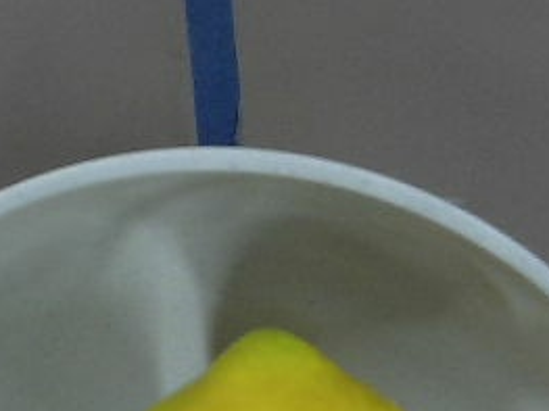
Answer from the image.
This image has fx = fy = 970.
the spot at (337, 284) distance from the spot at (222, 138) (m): 0.039
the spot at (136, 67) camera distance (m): 0.205
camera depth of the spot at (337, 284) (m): 0.204
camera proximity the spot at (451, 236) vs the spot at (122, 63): spot at (451, 236)
